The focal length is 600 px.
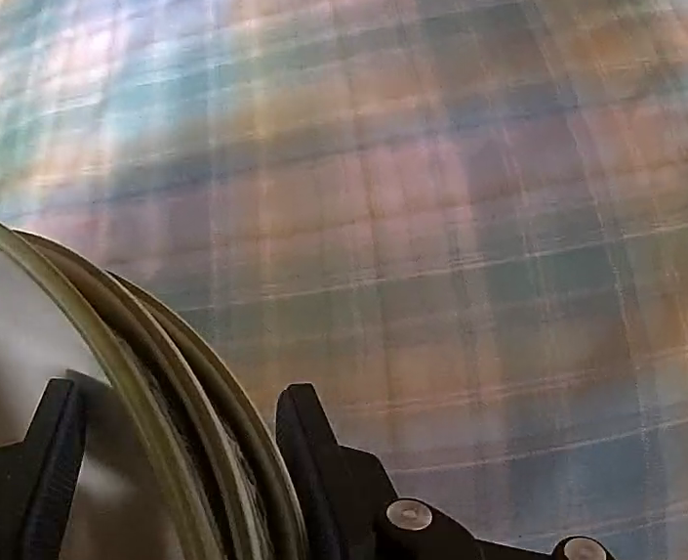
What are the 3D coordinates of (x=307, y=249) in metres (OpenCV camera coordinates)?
(-0.015, -0.012, 0.244)

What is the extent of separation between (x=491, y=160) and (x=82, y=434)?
0.192 metres

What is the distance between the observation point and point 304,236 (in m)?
0.246

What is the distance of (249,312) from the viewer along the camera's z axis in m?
0.239

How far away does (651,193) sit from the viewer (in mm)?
223

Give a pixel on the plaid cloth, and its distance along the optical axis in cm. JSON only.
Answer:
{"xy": [475, 163], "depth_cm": 24.3}

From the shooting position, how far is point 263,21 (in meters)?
0.292

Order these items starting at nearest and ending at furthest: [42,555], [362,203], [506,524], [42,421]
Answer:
1. [42,555]
2. [42,421]
3. [506,524]
4. [362,203]

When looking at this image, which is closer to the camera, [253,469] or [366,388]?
[253,469]

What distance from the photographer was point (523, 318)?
8.60 inches

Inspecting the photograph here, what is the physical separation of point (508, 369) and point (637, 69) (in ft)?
0.486

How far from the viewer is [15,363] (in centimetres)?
11.3

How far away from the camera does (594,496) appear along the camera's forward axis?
19.2cm

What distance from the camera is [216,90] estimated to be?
11.07 inches

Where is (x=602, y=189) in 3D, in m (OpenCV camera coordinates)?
(0.107, -0.034, 0.228)

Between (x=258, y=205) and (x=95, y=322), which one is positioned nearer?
(x=95, y=322)

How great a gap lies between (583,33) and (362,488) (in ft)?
0.799

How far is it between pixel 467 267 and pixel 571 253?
0.042m
